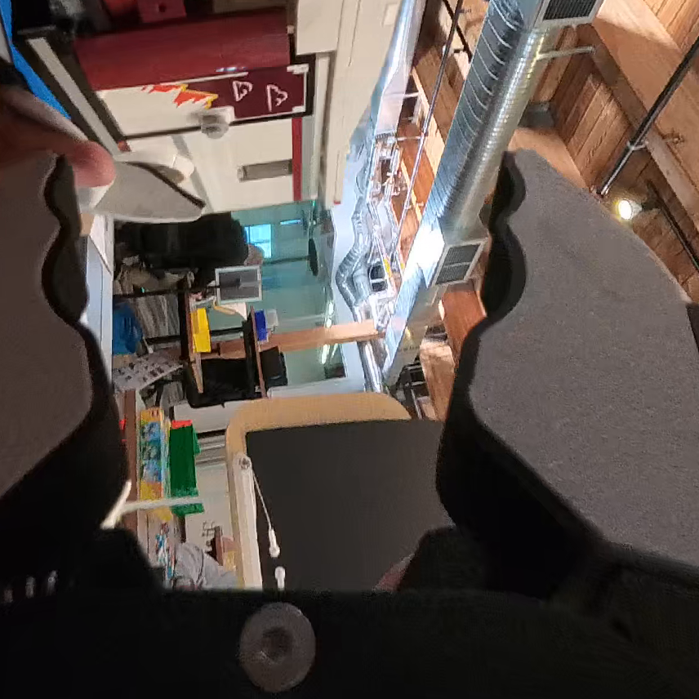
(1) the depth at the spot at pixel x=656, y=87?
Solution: 3.148 m.
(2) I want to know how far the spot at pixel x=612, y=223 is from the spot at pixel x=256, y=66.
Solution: 0.089 m.
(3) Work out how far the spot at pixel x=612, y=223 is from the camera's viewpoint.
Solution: 0.105 m.
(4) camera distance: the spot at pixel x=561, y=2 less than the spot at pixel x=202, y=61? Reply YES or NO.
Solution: NO.
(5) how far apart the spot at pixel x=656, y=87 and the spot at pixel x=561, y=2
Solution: 0.661 m.
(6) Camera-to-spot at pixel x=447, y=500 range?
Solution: 0.085 m.
